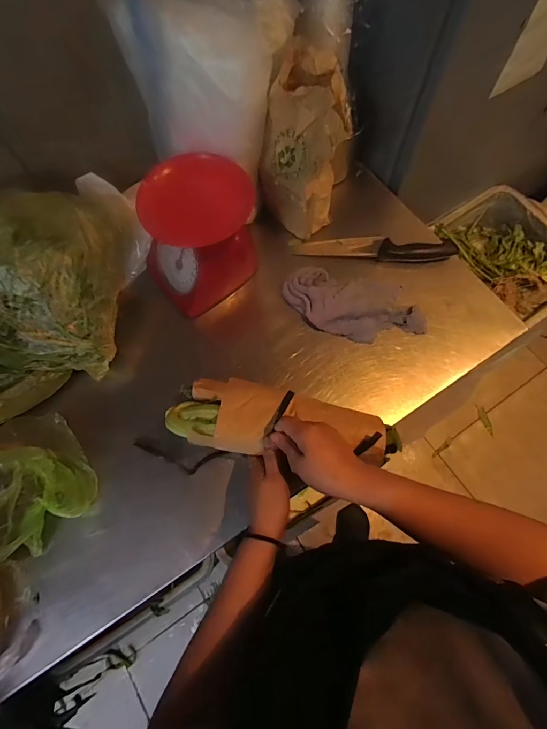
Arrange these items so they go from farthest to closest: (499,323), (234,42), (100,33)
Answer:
(499,323)
(100,33)
(234,42)

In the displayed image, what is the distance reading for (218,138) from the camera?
0.505 meters

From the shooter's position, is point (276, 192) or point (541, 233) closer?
point (276, 192)

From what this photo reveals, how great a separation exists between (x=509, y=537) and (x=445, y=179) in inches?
50.67

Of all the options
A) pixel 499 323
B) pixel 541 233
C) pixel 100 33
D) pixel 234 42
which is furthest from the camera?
pixel 541 233

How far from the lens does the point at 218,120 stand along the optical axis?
483 millimetres

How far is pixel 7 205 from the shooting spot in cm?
47.7

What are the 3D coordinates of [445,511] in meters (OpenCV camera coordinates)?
(0.168, 0.145, 0.350)

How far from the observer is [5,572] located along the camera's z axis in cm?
49.0

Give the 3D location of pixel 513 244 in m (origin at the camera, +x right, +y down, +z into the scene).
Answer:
(0.676, -0.339, 1.009)

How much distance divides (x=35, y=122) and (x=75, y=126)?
51 millimetres

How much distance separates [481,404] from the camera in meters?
1.420

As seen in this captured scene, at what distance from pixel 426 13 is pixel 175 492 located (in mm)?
797

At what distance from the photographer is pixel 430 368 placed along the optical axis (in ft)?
1.952

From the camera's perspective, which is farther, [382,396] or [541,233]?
[541,233]

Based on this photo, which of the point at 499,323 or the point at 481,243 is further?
the point at 481,243

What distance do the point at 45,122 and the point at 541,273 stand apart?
117.2 centimetres

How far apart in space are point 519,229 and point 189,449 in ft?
3.541

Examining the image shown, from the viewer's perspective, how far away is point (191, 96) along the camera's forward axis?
0.469 metres

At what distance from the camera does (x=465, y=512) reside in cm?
34.2

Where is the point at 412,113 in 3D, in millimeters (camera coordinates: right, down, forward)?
(244, -439, 626)

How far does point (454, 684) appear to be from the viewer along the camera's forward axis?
8.17 inches

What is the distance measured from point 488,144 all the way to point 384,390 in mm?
1004
